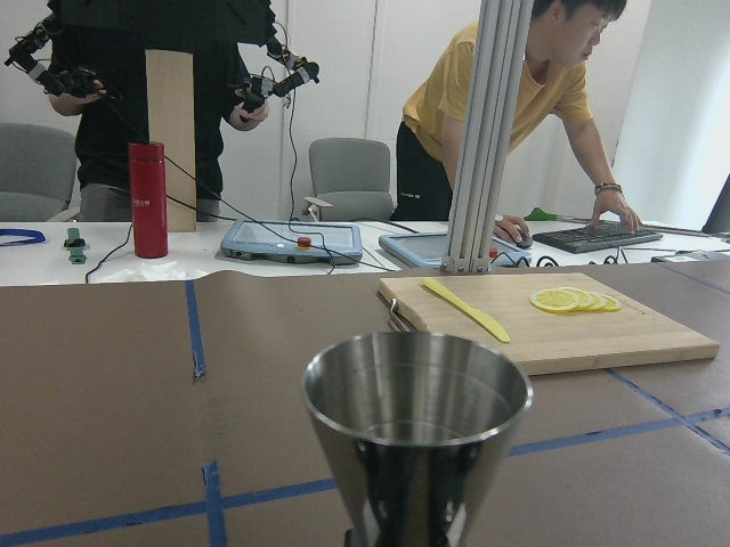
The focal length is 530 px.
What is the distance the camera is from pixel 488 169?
74.0cm

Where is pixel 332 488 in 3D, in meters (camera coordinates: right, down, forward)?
(-0.022, 0.143, 0.356)

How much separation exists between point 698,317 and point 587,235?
798 millimetres

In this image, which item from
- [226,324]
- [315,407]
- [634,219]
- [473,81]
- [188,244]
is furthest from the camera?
[634,219]

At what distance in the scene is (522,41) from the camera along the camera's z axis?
69.6 cm

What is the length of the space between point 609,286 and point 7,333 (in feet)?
2.563

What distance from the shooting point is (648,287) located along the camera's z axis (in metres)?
0.821

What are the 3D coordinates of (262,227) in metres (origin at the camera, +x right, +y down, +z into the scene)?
(-0.238, -0.114, 1.229)

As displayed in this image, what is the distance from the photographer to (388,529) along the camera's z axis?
0.613ft

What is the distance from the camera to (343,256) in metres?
1.098

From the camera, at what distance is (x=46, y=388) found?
17.19 inches

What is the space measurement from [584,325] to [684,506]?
0.267m

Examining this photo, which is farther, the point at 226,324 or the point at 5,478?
the point at 226,324

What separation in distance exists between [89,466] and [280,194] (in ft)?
7.617

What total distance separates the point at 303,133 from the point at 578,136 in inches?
51.41

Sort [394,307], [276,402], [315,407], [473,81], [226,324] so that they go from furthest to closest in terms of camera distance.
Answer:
[473,81] → [394,307] → [226,324] → [276,402] → [315,407]

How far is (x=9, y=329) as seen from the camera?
52.2 centimetres

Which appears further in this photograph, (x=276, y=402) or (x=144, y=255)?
(x=144, y=255)

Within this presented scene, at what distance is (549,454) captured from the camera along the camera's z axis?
0.410m

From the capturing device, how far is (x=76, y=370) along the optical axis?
464mm

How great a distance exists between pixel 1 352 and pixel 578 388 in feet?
1.769

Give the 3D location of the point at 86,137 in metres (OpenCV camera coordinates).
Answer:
(-0.776, -0.387, 1.469)

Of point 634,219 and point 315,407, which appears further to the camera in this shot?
point 634,219
